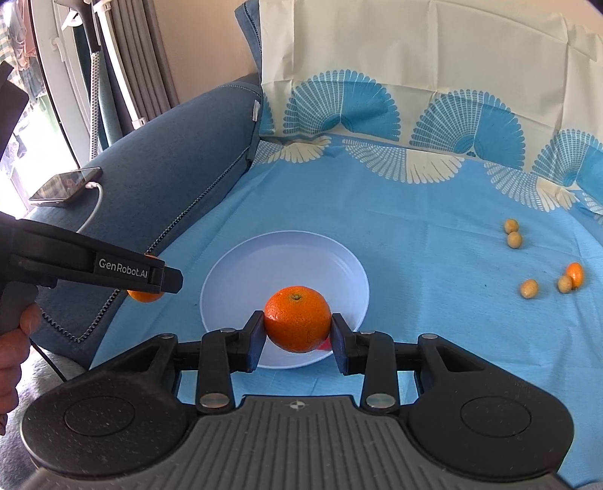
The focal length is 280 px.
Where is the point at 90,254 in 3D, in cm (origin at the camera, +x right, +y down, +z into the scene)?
(-10.4, 0.1, 11.3)

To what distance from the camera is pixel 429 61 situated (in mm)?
424

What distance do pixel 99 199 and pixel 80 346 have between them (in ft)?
0.59

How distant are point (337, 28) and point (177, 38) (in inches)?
25.09

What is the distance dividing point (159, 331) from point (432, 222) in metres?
0.42

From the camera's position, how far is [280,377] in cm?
26.8

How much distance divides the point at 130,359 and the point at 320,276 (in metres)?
0.29

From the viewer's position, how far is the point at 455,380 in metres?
0.06

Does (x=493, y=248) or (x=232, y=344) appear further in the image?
(x=493, y=248)

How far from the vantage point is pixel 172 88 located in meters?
0.85

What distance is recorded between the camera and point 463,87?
0.43m

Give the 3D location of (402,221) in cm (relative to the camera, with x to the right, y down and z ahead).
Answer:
(16.0, -4.8, 41.4)

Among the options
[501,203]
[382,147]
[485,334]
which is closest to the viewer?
[485,334]

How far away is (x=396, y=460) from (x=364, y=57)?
24.45 inches

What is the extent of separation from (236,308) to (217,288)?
3.6 cm

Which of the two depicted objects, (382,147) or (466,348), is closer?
(466,348)

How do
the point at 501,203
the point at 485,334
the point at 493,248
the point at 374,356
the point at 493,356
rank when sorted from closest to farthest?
the point at 374,356 < the point at 493,356 < the point at 485,334 < the point at 493,248 < the point at 501,203

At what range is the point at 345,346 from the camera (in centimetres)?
9.8

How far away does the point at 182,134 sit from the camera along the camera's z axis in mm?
433

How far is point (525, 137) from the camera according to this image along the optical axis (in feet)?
1.38

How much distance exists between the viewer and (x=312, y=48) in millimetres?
487

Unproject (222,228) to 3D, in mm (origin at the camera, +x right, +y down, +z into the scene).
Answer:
(-118, -39, 433)

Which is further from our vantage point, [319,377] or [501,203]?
[501,203]
